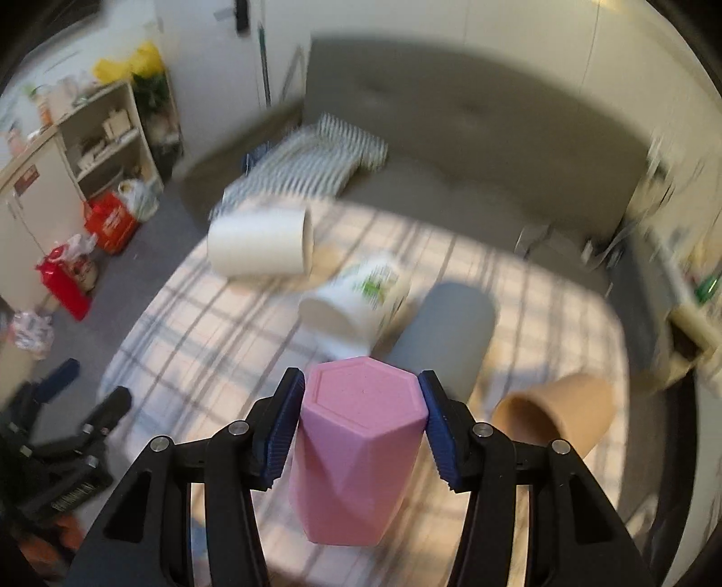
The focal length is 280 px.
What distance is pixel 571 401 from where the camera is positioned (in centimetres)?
14.9

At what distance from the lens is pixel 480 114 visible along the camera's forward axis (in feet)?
2.01

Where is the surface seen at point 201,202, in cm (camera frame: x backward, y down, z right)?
(-68.1, -29.4, -46.8)

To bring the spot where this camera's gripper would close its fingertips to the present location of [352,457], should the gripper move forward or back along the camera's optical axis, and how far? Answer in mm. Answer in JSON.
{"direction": "back", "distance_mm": 40}

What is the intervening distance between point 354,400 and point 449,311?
0.13 m

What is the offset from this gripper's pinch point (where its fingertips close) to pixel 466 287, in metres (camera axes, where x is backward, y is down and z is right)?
(-0.088, -0.049, 0.085)

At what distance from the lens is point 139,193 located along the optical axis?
1.06 m

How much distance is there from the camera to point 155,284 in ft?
3.02

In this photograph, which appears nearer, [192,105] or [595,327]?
[595,327]

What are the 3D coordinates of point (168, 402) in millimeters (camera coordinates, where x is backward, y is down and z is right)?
(-206, 95, -184)

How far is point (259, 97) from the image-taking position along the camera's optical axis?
0.97 m

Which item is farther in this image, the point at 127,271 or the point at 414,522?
the point at 127,271

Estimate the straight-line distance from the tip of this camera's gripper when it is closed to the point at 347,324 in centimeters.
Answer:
7.9

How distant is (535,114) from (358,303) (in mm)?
790

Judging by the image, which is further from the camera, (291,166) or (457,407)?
(291,166)

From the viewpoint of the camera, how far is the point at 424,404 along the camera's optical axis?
0.10 m

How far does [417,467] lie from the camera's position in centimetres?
19.4

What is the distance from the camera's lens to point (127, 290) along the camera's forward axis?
89.7 centimetres

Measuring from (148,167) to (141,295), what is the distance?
37.30 inches

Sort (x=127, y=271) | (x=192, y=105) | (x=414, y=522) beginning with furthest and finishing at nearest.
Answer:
(x=192, y=105), (x=127, y=271), (x=414, y=522)

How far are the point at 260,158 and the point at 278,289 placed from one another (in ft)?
2.20

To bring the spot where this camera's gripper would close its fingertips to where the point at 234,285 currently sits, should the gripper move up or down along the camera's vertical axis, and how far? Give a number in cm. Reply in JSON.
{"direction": "up", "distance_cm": 5.6}

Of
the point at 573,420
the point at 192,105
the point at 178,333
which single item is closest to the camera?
the point at 573,420

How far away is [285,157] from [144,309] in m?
0.79

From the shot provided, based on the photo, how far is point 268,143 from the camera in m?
0.80

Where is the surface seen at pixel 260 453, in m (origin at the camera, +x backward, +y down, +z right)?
(-0.067, 0.042, -0.029)
